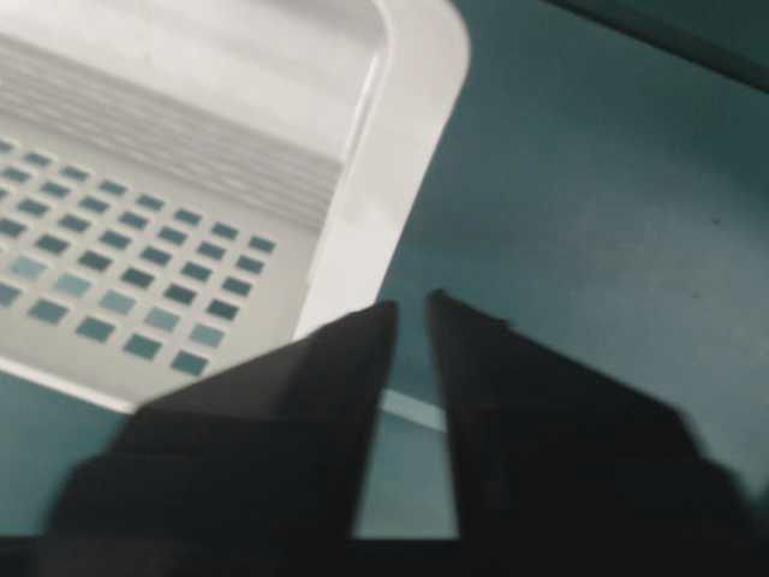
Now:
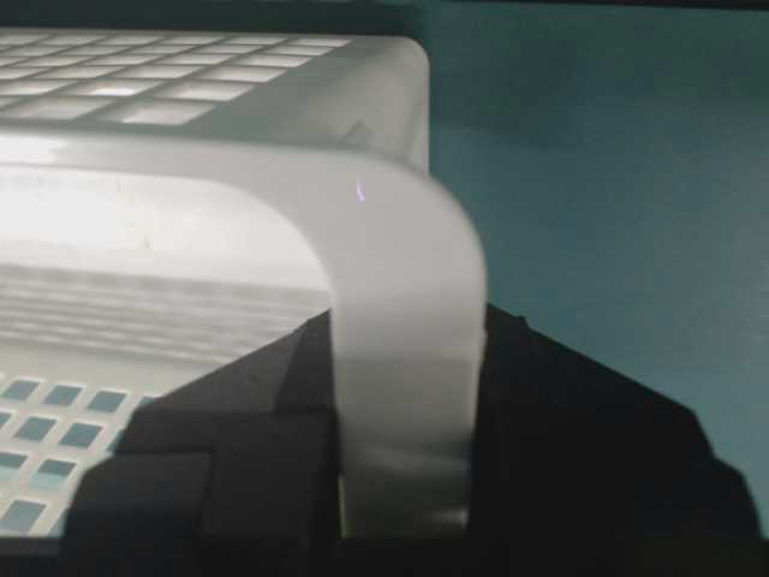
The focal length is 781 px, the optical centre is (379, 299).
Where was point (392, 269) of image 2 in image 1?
[440, 60]
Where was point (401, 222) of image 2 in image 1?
[453, 38]
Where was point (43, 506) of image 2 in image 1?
[31, 229]
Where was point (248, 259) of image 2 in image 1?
[230, 97]
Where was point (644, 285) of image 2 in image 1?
[501, 196]
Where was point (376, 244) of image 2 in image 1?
[438, 45]
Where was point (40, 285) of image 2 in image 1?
[46, 68]
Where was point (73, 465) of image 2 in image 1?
[55, 209]
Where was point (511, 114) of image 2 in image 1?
hidden
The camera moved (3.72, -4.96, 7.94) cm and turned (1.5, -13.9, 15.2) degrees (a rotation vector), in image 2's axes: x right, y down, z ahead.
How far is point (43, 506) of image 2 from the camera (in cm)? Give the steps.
Match in image 1: (31, 229)
Lens distortion: small
Corrected for the turn = (31, 229) rotated by (-1.5, 13.9, -15.2) degrees = (235, 317)
Shift in x = 235 - 43 = 192 px
Pixels from centre = 235 - 379 = -144 px
Depth = (focal length × move right - pixels from centre × move ahead) / shift = (781 × 3.72 - (-144) × 7.94) / 192 = (2905.32 - (-1143.36)) / 192 = 4048.68 / 192 = 21.1 cm
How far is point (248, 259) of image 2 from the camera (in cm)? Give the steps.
Match in image 1: (230, 97)
Lens distortion: small
Corrected for the turn = (230, 97) rotated by (-1.5, 13.9, -15.2) degrees = (376, 143)
Shift in x = 376 - 248 = 128 px
Pixels from centre = 376 - 379 = -3 px
Depth = (focal length × move right - pixels from centre × move ahead) / shift = (781 × 3.72 - (-3) × 7.94) / 128 = (2905.32 - (-23.82)) / 128 = 2929.14 / 128 = 22.9 cm
